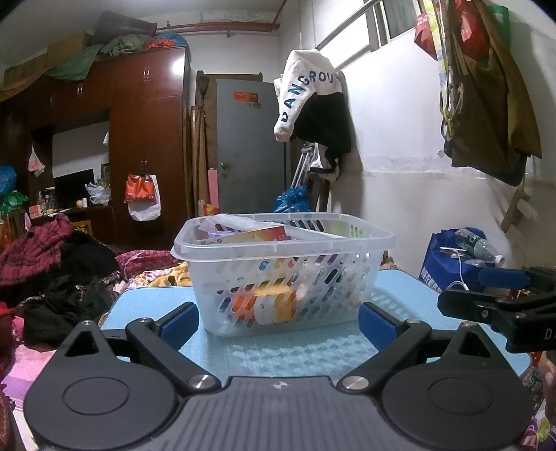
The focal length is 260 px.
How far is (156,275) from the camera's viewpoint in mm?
1129

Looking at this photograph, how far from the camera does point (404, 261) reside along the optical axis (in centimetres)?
108.1

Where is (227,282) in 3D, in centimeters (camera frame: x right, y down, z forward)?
(-5.8, 4.0, 29.0)

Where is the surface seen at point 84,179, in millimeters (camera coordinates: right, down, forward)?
(-2092, -727, 2155)

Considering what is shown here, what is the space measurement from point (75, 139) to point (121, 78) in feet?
3.330

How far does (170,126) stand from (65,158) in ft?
5.128

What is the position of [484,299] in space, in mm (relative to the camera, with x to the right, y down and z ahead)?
(125, 32, 118)

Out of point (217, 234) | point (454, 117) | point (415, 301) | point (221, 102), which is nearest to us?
point (217, 234)

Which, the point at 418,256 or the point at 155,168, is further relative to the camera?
the point at 155,168

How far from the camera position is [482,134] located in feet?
1.392

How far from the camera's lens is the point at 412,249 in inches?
40.07

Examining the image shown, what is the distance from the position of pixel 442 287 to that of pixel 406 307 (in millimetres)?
392

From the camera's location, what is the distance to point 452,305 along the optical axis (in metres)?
0.140

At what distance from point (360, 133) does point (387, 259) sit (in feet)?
2.328

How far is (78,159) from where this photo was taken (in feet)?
7.374

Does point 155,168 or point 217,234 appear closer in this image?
point 217,234

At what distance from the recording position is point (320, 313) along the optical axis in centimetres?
33.5

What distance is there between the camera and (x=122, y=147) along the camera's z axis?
6.635ft

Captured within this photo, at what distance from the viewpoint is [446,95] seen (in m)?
0.445

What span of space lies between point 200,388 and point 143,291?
434 millimetres

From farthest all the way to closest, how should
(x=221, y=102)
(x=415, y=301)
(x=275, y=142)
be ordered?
(x=275, y=142) > (x=221, y=102) > (x=415, y=301)

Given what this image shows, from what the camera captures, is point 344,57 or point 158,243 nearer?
point 344,57

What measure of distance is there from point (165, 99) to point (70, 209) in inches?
58.62
